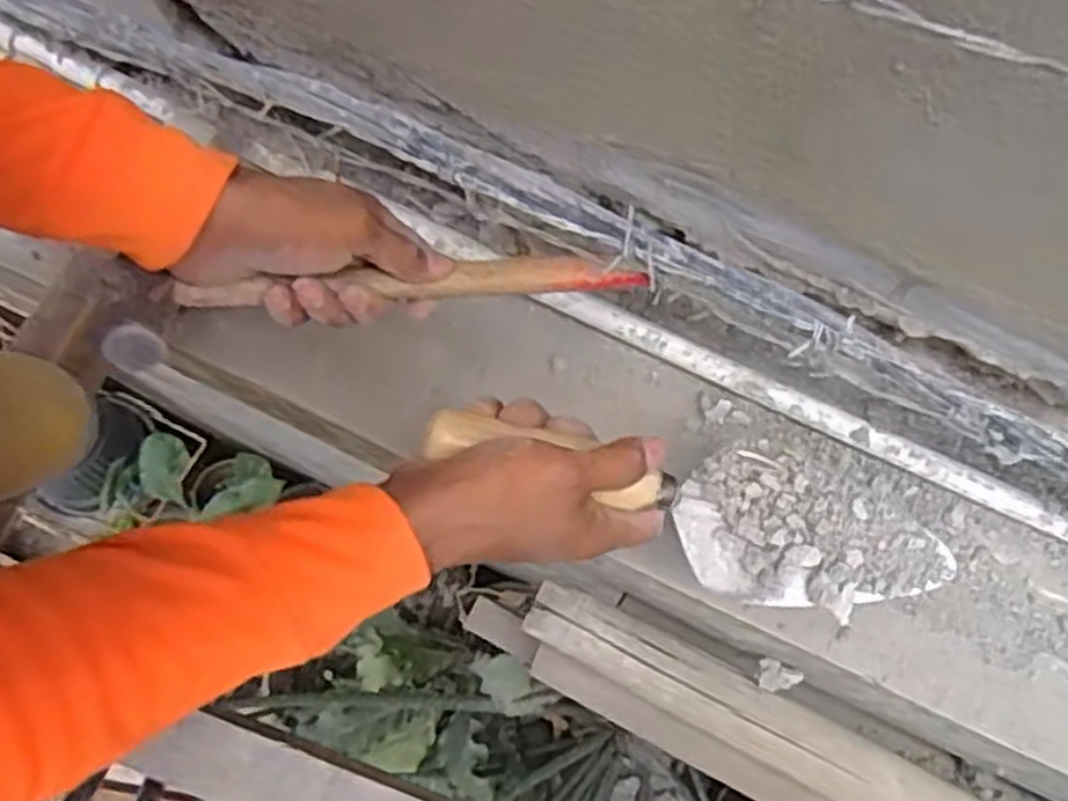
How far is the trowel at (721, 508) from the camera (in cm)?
50.4
